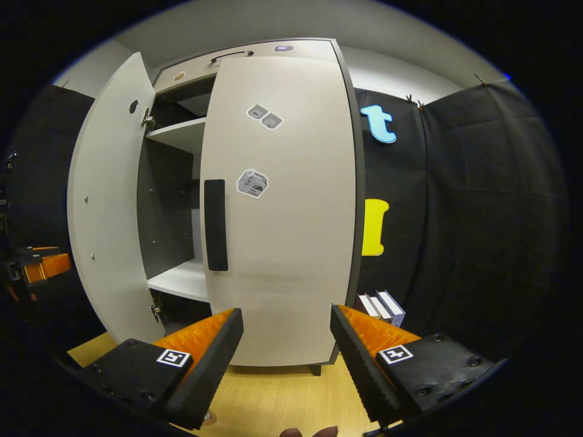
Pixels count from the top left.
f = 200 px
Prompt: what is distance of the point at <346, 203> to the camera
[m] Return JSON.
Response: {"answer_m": 0.30}

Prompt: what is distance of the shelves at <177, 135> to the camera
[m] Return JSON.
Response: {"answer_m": 0.42}

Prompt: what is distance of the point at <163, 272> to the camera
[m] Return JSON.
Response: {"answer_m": 0.48}

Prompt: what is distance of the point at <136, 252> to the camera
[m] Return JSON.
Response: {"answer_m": 0.37}

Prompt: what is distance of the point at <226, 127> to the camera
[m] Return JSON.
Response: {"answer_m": 0.28}

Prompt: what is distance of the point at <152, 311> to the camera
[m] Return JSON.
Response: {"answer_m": 0.38}

